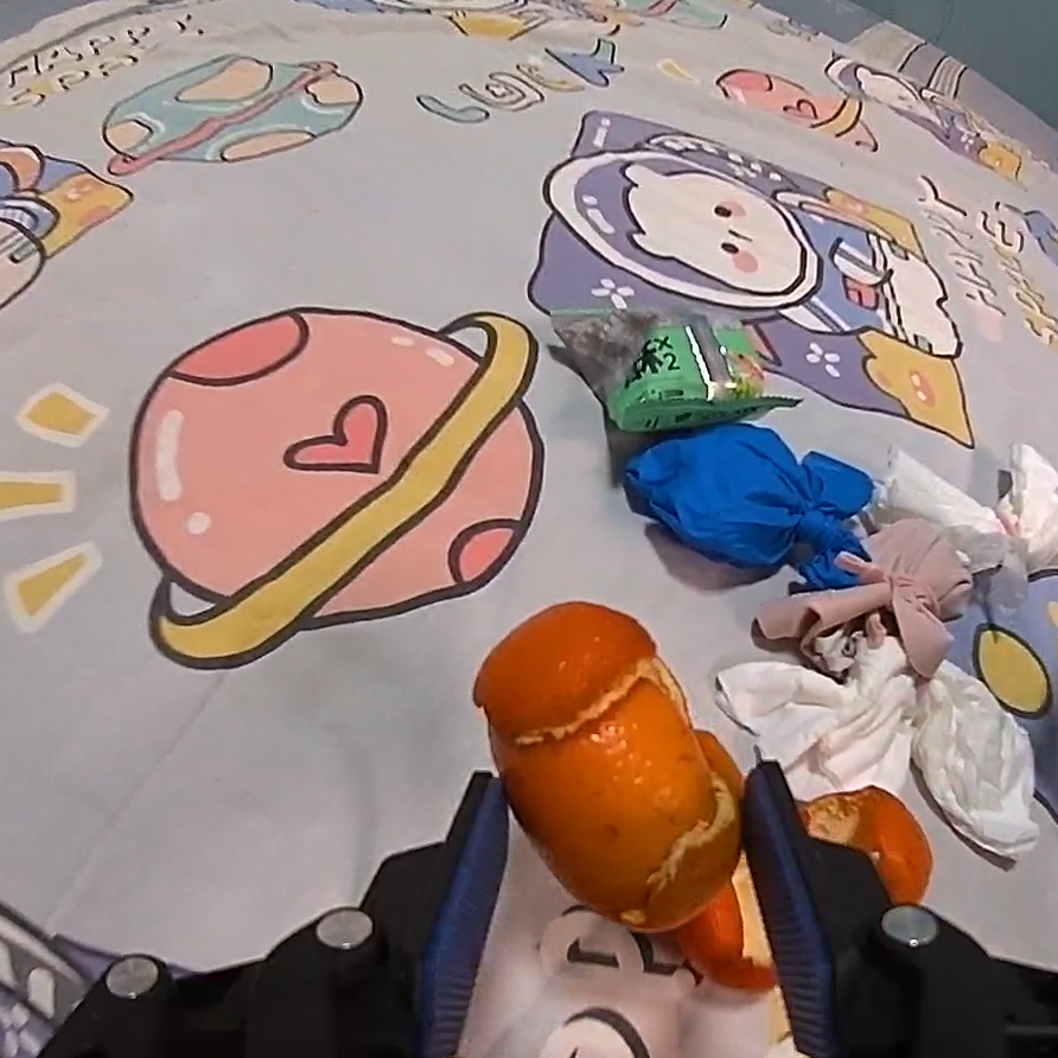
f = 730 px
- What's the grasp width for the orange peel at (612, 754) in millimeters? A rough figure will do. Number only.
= 32
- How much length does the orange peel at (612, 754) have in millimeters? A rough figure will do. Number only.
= 55
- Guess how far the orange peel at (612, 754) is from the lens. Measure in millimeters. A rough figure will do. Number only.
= 109
